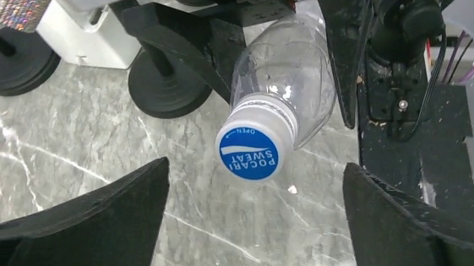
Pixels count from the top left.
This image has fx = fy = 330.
[request] Would a line sliding down from the top of the photo reach the bottle at (282,90) before the white cap at (256,138)?
[reply] yes
[request] Cropping in from just one edge, from which edge, bottom or top, would the bottle at (282,90) survive longer than the white cap at (256,138)?
[reply] bottom
